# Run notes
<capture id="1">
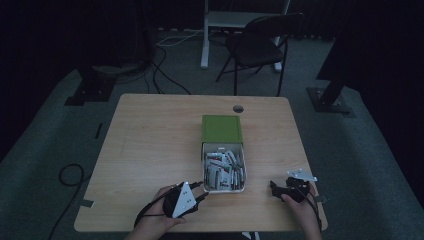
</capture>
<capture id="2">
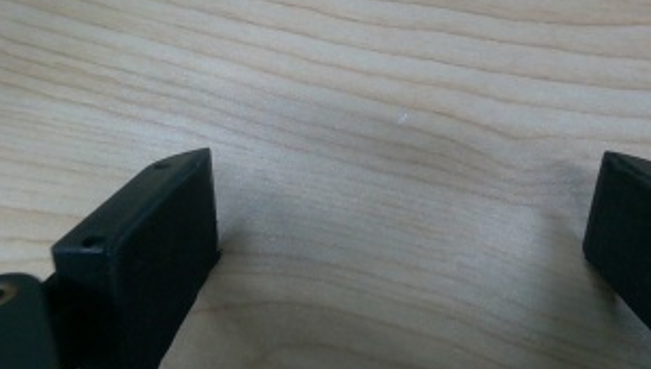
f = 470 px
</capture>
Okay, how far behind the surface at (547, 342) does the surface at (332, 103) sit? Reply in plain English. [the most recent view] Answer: Roughly 0.026 m.
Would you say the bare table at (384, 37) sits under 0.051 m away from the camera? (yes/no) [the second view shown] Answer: No
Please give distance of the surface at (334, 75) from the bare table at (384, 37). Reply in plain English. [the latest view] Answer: Estimated: 0.019 m.
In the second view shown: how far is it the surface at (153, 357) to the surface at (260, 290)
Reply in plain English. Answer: 0.031 m or so.
